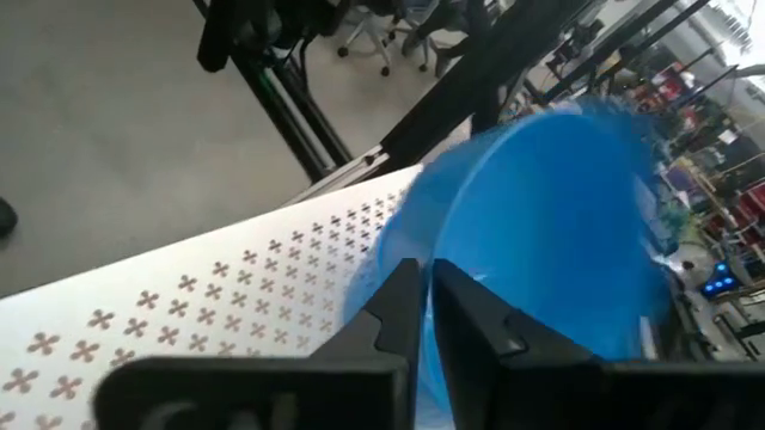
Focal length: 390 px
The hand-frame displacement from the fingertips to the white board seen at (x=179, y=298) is 9 centimetres to the left, 3 centimetres down and 4 centimetres forward.
